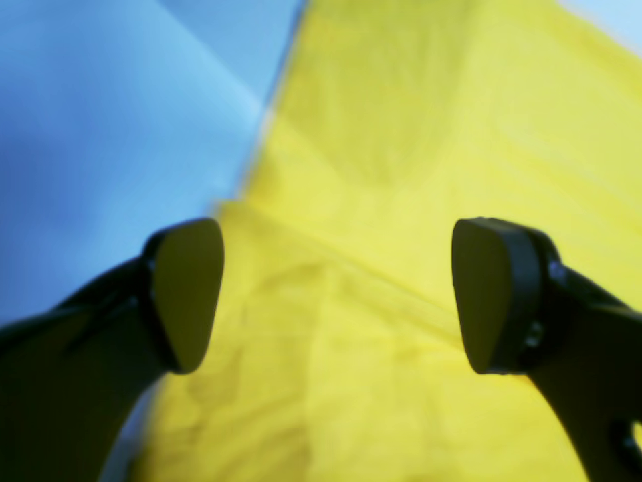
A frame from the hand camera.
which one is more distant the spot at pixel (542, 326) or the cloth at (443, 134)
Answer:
cloth at (443, 134)
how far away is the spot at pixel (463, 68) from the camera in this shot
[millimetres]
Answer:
266
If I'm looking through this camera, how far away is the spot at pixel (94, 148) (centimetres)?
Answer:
19.0
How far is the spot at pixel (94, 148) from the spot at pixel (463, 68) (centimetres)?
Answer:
24.7
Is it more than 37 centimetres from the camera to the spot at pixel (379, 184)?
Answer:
no
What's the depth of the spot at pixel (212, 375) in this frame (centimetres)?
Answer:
18.2
